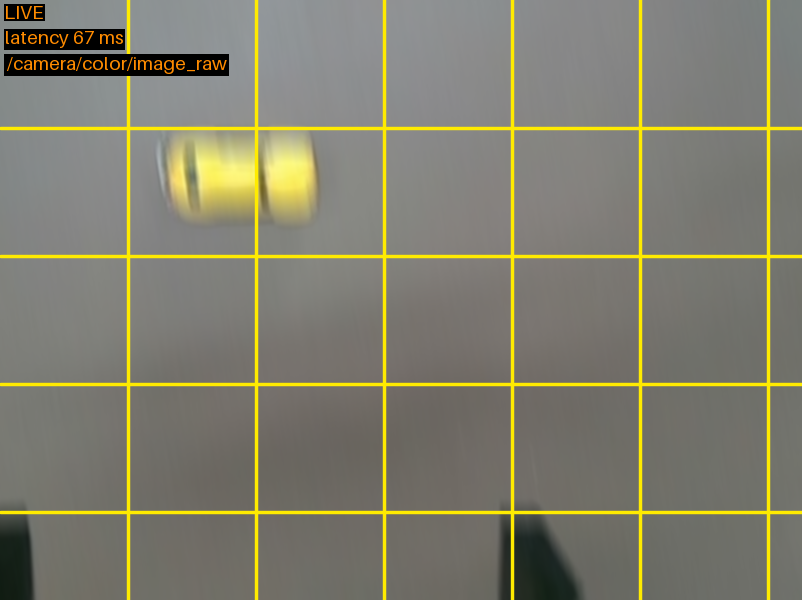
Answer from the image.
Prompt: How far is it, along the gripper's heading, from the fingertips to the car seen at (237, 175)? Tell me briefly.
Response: Something like 0.405m.

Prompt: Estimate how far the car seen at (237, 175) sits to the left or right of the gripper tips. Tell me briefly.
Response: From here, 0.048m left.

